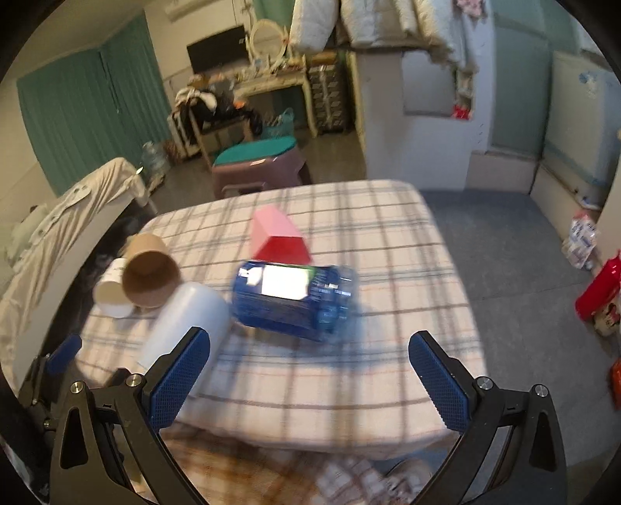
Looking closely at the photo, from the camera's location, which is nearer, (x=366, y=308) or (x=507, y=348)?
(x=366, y=308)

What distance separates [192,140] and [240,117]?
0.466m

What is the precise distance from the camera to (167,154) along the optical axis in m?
2.408

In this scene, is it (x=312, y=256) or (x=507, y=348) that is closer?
(x=312, y=256)

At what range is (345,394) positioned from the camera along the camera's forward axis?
7.20 inches

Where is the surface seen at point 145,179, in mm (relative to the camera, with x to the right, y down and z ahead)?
(-2019, -998, 2295)

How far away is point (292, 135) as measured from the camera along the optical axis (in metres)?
1.821

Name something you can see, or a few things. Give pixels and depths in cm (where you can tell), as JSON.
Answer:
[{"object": "white cup", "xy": [190, 323]}, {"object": "blue bottle", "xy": [290, 300], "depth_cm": 18.8}]

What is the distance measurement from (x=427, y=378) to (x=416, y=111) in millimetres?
1267

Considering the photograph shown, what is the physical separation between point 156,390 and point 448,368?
10.3 cm

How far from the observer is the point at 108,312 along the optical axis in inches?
10.55

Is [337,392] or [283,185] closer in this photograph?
[337,392]

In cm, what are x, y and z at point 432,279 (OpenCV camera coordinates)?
(14.0, 2.1, 24.7)

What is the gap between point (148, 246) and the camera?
265 mm

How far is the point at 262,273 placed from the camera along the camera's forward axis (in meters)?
0.208

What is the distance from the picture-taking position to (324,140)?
2029 millimetres

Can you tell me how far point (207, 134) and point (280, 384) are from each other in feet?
6.240

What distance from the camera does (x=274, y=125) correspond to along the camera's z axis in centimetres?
171.2
